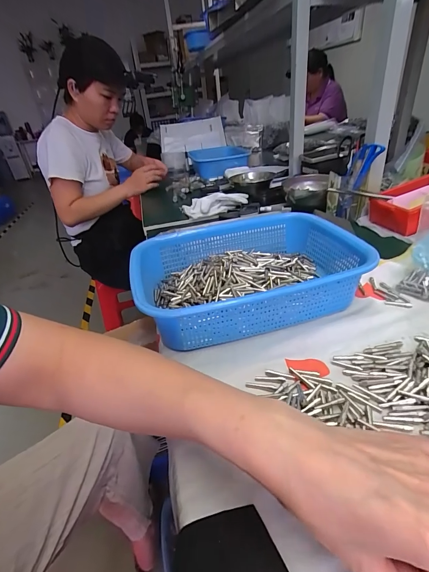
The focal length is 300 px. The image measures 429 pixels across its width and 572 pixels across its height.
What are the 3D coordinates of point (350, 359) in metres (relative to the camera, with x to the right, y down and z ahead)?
(0.141, 0.076, 0.313)

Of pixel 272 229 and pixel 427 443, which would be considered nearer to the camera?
pixel 427 443

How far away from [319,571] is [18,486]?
0.46 meters

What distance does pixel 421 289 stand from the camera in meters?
0.38

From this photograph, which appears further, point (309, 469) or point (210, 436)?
point (210, 436)

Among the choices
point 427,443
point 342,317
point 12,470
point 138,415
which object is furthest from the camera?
point 12,470

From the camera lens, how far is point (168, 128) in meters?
1.65

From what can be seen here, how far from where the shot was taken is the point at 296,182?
2.395ft

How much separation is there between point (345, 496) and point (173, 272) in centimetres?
37.2

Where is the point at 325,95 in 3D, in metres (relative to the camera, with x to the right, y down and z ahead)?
(0.713, -1.229, 1.948)

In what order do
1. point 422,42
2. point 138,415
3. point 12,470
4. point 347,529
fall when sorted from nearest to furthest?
point 347,529, point 138,415, point 12,470, point 422,42

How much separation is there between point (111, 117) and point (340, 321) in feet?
2.93

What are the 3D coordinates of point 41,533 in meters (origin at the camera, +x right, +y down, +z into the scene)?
(-0.242, 0.346, 0.422)

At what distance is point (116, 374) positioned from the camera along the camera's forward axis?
23.0 cm

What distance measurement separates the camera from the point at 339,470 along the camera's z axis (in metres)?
0.16

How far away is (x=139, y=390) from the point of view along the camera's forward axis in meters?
0.21

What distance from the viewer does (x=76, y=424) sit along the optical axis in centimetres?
59.2

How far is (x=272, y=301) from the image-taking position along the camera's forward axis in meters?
0.32

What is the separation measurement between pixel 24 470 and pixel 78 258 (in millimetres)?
756

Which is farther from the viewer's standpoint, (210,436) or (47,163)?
(47,163)

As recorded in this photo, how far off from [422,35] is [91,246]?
1.11 meters

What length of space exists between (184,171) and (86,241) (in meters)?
0.46

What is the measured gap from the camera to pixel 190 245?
471mm
